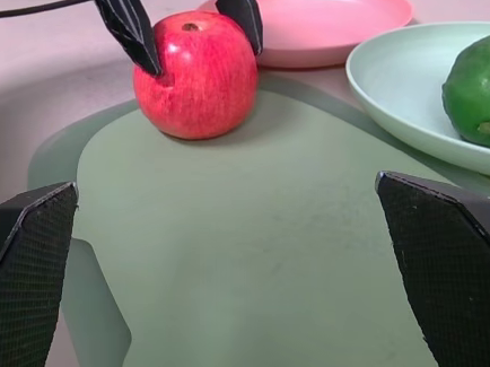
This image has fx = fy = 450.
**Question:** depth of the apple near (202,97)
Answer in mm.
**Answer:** 247 mm

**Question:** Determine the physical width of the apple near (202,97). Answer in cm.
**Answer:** 7 cm

